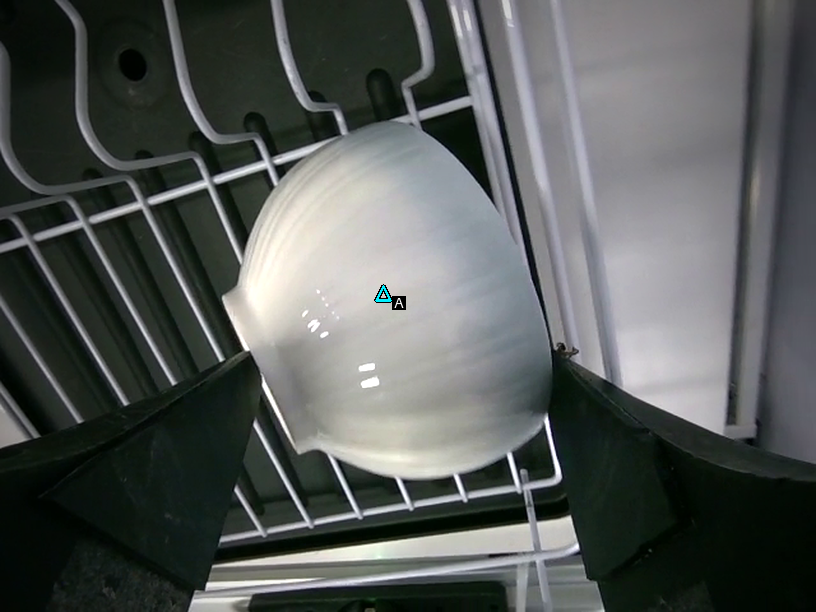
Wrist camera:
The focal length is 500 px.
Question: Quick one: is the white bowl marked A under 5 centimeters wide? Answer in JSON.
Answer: {"estimate": false}

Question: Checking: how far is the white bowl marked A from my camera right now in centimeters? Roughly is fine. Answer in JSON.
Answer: {"estimate_cm": 12}

